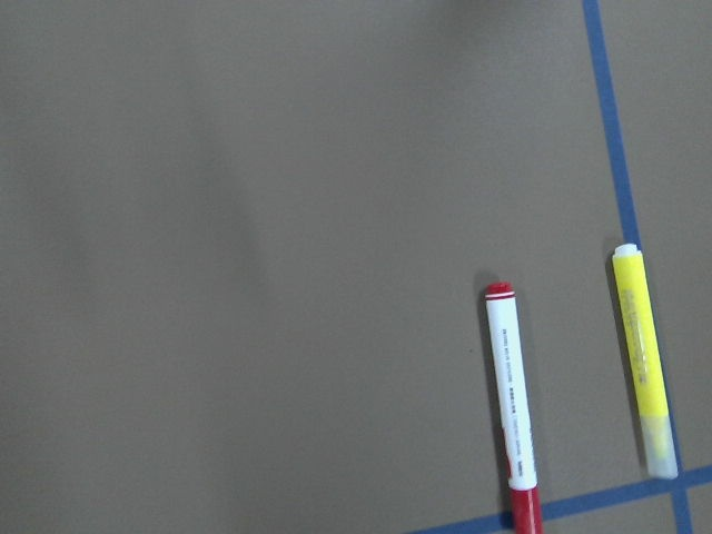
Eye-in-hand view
Depth reading at the spot at pixel (129, 189)? I need it in millimeters. 283 millimetres
What's the as-the-crow-flies distance from the spot at pixel (226, 518) to the spot at pixel (609, 224)? I need it in millimeters. 276 millimetres
Can you tell how far the spot at pixel (282, 361) is from the camera? I need it in millimeters. 289 millimetres
Would you say the spot at pixel (205, 385) lies more than 150 millimetres from where the camera is? (Y/N) Y
Give me the depth of the spot at pixel (614, 461). I need it in millimeters. 303 millimetres
